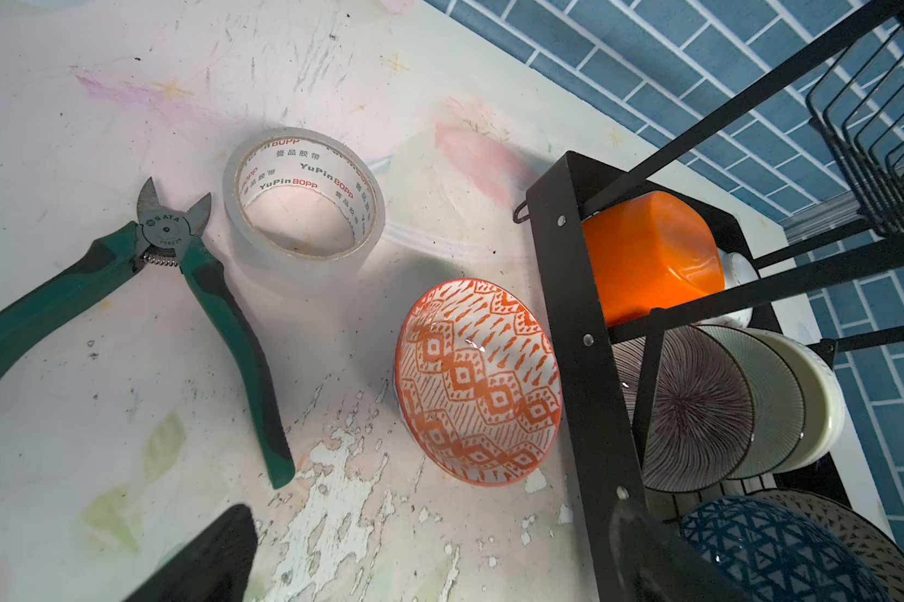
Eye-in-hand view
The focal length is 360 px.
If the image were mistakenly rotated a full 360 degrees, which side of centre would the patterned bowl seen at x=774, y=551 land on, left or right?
Right.
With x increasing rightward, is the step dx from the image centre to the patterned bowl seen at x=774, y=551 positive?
Yes.
